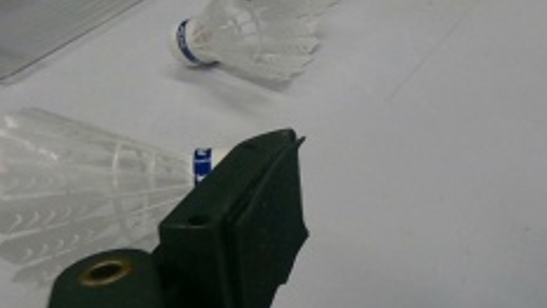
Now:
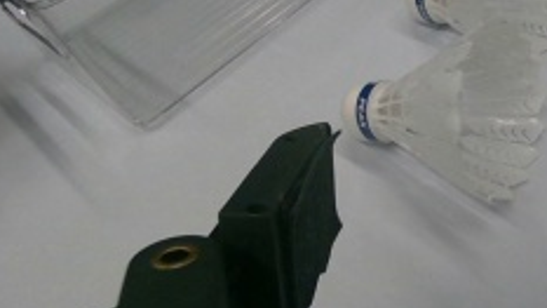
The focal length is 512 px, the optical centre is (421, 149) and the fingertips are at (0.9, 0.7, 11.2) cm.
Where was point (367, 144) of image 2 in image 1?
[191, 68]
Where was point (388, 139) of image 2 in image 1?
[208, 60]
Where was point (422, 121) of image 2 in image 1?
[227, 41]
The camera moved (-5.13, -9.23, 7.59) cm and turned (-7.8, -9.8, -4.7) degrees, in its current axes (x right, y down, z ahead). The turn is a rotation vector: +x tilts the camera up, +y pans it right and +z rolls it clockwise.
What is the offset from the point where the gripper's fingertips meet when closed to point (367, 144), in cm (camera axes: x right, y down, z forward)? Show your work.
Same point in image 1: (191, 68)
Lens distortion: small
With the camera's turn undone = (191, 68) rotated by (7.8, 9.8, 4.7) degrees = (294, -13)
Shift in y = -13 - 144 = -157 px
Pixels from centre = -13 - 149 = -162 px
Depth = (focal length · move down - pixels from centre · move ahead) / shift = (512 · (-9.23) - (-162) · 7.59) / (-157) = (-4725.76 - (-1229.58)) / (-157) = -3496.18 / (-157) = 22.3 cm
Right of the camera = (x - centre x) · depth / focal length = (367 - 421) · 22.3 / 512 = -2.4 cm
Down from the camera = (y - centre y) · depth / focal length = (144 - 149) · 22.3 / 512 = -0.2 cm
From the fingertips = (right, down, depth) - fingertips = (-2.4, -0.2, 22.3) - (0.9, 0.7, 11.2) = (-3.3, -0.9, 11.1) cm
Would closing now pinch that exact spot? no
